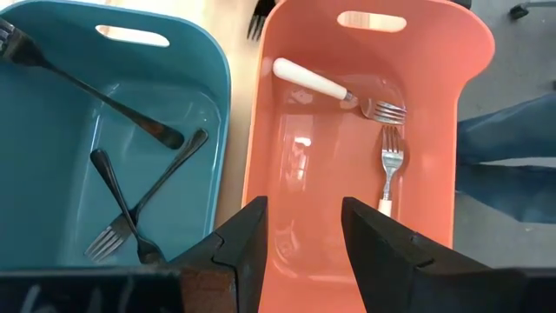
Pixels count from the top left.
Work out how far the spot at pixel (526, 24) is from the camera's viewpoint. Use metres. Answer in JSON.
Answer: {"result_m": 1.226}
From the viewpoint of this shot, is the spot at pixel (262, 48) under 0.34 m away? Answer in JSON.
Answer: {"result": true}
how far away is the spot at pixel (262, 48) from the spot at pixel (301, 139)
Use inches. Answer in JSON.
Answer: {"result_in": 5.3}
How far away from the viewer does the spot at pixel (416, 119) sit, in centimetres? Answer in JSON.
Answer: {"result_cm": 31.7}
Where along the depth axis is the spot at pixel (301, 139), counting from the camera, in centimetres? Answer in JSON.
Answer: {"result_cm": 32.9}
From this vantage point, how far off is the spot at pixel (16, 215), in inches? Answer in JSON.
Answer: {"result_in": 9.6}
